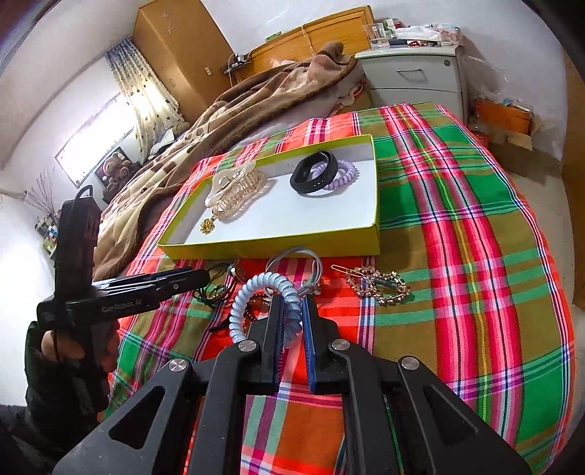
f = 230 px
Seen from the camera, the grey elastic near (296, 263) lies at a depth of 201 millimeters.
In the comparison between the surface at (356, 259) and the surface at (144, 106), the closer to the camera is the surface at (356, 259).
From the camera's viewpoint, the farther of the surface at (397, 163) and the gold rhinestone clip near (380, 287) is the surface at (397, 163).
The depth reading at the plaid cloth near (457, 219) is 154 millimeters.
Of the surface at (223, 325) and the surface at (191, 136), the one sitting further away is the surface at (191, 136).
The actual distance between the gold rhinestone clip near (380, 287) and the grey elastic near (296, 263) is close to 78 millimeters.
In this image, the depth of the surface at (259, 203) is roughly 283 millimeters.
